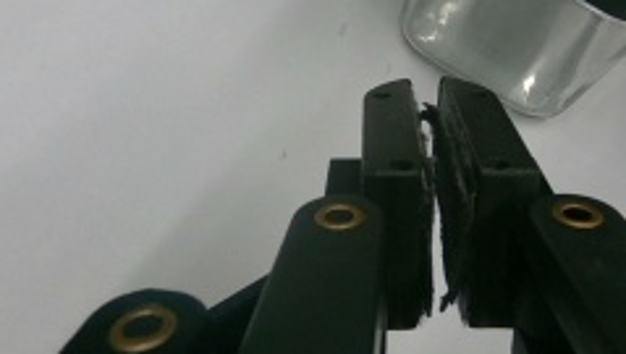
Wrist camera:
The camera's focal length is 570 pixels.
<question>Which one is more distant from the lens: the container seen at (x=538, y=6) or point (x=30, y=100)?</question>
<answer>Point (x=30, y=100), I'd say.</answer>
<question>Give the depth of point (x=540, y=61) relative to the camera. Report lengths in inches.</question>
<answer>I'd estimate 6.9 inches.</answer>
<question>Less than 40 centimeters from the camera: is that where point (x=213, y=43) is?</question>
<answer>yes</answer>
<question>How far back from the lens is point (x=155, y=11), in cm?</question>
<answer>20.4 centimeters, roughly.</answer>
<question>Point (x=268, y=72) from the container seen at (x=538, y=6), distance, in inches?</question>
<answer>Best guess: 3.6 inches.</answer>
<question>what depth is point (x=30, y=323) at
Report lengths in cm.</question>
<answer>About 16.7 centimeters.</answer>
